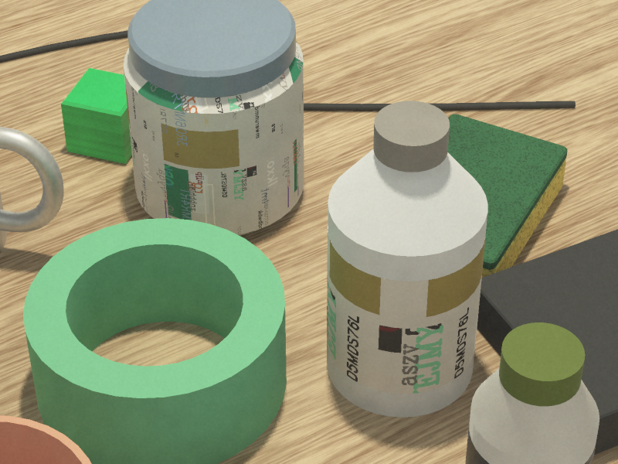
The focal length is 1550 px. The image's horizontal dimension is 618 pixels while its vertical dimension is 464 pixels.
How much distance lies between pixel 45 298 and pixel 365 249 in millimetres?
144

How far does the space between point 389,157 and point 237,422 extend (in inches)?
5.19

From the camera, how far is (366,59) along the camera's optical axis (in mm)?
889

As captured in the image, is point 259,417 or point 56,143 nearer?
point 259,417

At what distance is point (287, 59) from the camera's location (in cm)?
72.7

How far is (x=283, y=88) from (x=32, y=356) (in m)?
0.175

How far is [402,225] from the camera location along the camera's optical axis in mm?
618

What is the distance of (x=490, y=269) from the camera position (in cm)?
72.2

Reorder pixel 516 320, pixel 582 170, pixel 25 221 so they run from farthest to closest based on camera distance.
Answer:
pixel 582 170
pixel 25 221
pixel 516 320

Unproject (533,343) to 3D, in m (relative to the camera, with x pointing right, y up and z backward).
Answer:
(0.082, -0.041, -0.566)

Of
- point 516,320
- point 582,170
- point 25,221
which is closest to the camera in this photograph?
point 516,320

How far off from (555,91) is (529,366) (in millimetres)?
338

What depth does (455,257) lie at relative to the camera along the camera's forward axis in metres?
0.627

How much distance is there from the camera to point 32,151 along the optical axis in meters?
0.712

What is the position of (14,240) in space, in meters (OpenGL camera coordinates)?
(-0.146, -0.004, -0.771)

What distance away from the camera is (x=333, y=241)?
2.107ft

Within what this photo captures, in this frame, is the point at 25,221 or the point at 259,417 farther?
the point at 25,221

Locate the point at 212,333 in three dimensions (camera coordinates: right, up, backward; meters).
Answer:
(-0.045, -0.047, -0.720)

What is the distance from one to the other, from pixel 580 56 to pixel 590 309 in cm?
23.9

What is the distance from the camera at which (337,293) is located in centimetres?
65.5

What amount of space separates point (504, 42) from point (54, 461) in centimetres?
43.6

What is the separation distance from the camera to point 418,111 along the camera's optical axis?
623 mm
